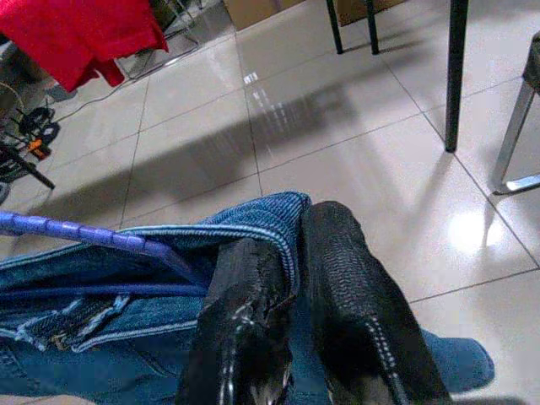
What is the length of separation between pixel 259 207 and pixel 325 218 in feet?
0.06

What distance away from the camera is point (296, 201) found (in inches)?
3.60

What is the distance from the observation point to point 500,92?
953mm

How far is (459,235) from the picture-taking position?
0.78 meters

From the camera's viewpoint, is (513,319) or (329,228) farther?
(513,319)

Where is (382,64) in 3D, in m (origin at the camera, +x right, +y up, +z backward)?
(0.395, 0.478, -1.200)

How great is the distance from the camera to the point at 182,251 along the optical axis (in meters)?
0.09

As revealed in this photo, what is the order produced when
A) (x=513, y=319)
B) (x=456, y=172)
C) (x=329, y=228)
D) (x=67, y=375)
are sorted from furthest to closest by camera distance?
(x=456, y=172), (x=513, y=319), (x=67, y=375), (x=329, y=228)

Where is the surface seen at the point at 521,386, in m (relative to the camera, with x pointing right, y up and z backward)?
(0.438, -0.327, -0.596)

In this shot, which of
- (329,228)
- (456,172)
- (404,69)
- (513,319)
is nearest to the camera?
(329,228)

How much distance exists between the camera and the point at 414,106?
3.405 feet

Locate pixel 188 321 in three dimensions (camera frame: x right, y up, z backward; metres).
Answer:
(-0.024, -0.036, -0.099)

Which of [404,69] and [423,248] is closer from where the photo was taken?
[423,248]

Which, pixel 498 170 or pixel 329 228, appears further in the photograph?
pixel 498 170

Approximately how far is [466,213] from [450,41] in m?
0.38

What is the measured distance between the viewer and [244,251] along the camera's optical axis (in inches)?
2.86

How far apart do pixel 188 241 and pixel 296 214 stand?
2.8 cm

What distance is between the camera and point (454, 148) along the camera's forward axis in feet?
2.93

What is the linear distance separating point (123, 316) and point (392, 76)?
1.22m

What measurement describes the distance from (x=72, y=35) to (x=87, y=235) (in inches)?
23.18

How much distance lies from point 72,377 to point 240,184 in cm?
95.2

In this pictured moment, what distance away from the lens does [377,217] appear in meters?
0.88

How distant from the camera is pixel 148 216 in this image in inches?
46.21
